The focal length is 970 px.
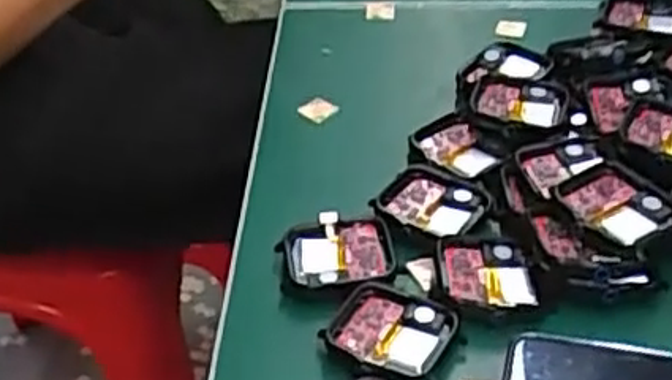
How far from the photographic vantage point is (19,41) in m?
0.644

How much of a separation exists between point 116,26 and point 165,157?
0.387 feet

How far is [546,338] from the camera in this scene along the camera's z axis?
1.143ft

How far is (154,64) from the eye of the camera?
699mm

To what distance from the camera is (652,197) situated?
379 mm

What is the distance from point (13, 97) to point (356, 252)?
1.187 ft

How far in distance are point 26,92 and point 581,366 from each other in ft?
1.502

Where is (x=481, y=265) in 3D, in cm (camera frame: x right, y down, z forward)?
(5.7, 2.9, 38.0)

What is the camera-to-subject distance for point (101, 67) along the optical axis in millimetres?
694

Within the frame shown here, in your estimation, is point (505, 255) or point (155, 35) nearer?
point (505, 255)

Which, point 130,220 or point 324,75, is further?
point 130,220

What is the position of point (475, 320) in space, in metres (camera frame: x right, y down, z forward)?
(0.052, 0.049, 0.361)

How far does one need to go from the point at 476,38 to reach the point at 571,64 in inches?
2.17

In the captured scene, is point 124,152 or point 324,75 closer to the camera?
point 324,75

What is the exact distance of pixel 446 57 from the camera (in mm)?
497

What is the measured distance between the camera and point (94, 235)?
756mm

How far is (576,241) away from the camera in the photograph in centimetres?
37.0

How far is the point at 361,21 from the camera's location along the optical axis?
545 mm

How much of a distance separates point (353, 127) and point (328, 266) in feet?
0.329

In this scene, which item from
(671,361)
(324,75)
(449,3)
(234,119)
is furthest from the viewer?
(234,119)

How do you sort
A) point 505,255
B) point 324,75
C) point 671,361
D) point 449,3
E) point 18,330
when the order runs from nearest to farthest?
point 671,361 → point 505,255 → point 324,75 → point 449,3 → point 18,330

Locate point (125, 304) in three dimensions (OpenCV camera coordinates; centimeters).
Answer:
(-19.7, 10.8, 91.1)

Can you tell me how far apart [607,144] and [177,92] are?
1.202 ft
